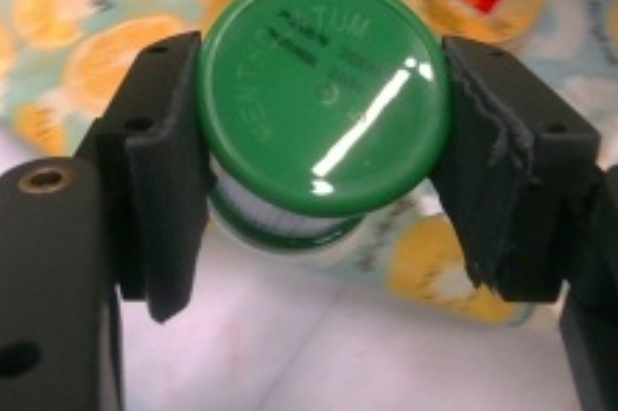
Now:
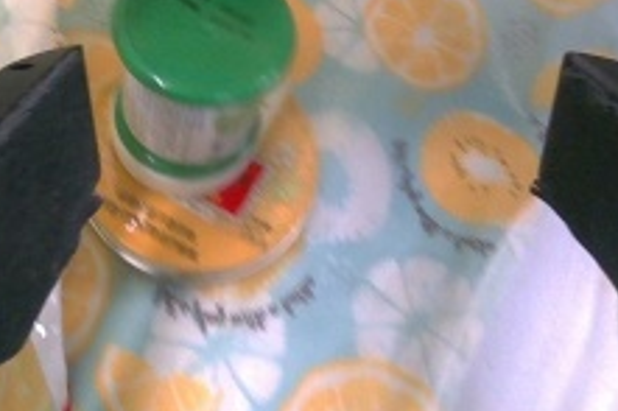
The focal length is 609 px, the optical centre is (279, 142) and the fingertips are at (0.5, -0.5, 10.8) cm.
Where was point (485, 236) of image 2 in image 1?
out of view
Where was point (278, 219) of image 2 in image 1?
[514, 22]
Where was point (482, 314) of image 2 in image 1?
out of view
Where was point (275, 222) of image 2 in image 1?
[512, 23]
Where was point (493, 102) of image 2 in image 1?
out of view
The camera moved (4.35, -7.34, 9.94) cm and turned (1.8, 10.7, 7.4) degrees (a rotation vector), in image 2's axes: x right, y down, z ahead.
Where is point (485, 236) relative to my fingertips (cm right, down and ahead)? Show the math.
Same point in image 1: out of view, so can't triangulate
Depth ≈ 20.7 cm
Right of the camera = (x − centre x) × depth / focal length = (485 − 279) × 20.7 / 609 = 7.0 cm
Down from the camera = (y − centre y) × depth / focal length = (236 − 142) × 20.7 / 609 = 3.2 cm
Offset = (right, down, depth) − fingertips = (7.0, 3.2, 20.7) − (0.5, -0.5, 10.8) = (6.5, 3.7, 9.9) cm
Would closing now pinch that exact spot? no
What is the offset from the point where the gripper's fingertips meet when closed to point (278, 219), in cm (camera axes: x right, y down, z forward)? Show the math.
Same point in image 1: (514, 22)
Lens distortion: small
Corrected for the turn = (514, 22) rotated by (-1.8, -10.7, -7.4) degrees = (375, 27)
Shift in y = 27 − 219 = -192 px
Pixels from centre = 27 − 142 = -115 px
Depth = (focal length × move down − pixels from centre × move ahead) / shift = (609 × (-7.34) − (-115) × 9.94) / (-192) = (-4470.06 − (-1143.1)) / (-192) = -3326.96 / (-192) = 17.3 cm
Right of the camera = (x − centre x) × depth / focal length = (278 − 279) × 17.3 / 609 = 0.0 cm
Down from the camera = (y − centre y) × depth / focal length = (219 − 142) × 17.3 / 609 = 2.2 cm
Offset = (right, down, depth) − fingertips = (0.0, 2.2, 17.3) − (0.5, -0.5, 10.8) = (-0.5, 2.7, 6.5) cm
Would closing now pinch that exact spot? no
